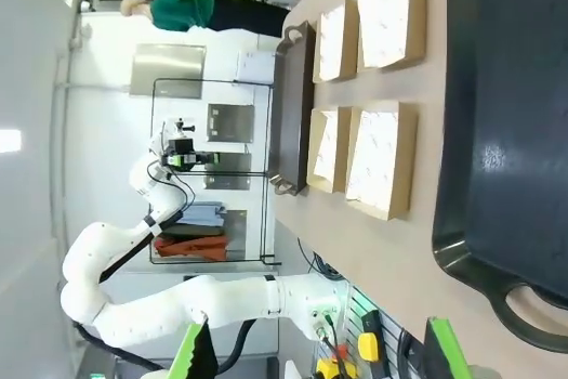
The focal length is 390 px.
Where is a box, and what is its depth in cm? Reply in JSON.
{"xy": [384, 127], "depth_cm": 48.0}
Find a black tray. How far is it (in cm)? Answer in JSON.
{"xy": [544, 206], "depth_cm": 27.0}
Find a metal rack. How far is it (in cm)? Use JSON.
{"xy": [268, 259], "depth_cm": 435.6}
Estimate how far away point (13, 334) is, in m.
2.285
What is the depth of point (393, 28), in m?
0.456
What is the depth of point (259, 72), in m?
3.939
